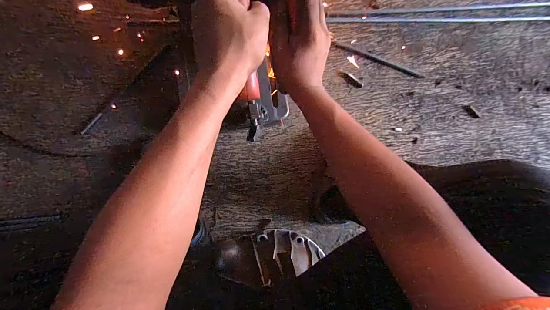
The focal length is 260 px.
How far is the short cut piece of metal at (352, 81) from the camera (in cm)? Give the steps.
Endpoints: (340, 71), (361, 87)
Actual span ≈ 7.4 cm
Apparent span = √((361 - 340)² + (87 - 71)²) = 26 px
Depth = focal length × actual span / apparent span = 260 × 7.4 / 26 = 74.0 cm
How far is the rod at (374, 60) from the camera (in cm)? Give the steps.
Endpoints: (333, 42), (424, 77)
Actual span ≈ 27.3 cm
Apparent span = √((424 - 333)² + (77 - 42)²) = 97 px
Depth = focal length × actual span / apparent span = 260 × 27.3 / 97 = 73.2 cm
